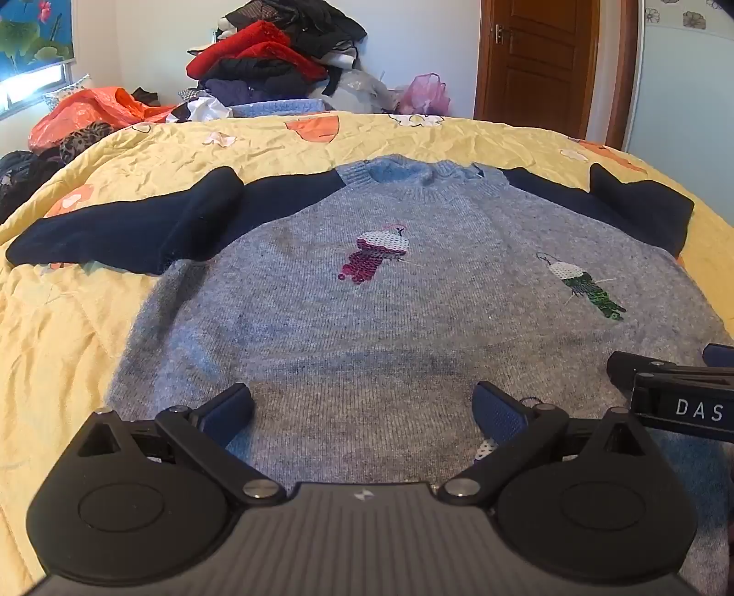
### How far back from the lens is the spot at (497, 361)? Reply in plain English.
The range from the camera to the spot at (497, 361) is 142 millimetres.

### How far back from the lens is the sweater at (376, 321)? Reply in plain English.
The range from the camera to the sweater at (376, 321) is 160 millimetres.

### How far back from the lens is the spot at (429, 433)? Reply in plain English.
The range from the camera to the spot at (429, 433) is 117 millimetres.

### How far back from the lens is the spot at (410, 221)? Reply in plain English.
The range from the camera to the spot at (410, 221) is 231 millimetres.

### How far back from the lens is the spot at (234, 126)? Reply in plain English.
The range from the camera to the spot at (234, 126) is 540 millimetres.

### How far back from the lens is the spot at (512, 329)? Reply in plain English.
The range from the camera to the spot at (512, 329) is 157 millimetres.

